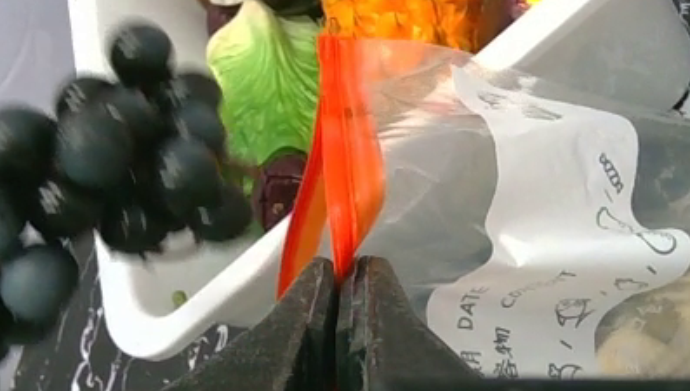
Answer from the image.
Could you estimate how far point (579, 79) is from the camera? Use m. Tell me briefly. 0.303 meters or so.
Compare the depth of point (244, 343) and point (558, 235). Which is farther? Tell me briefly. Farther: point (558, 235)
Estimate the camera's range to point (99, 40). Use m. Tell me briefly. I'd say 0.501 meters.
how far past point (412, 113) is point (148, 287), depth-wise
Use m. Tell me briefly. Point (148, 287) is 0.207 meters farther back.
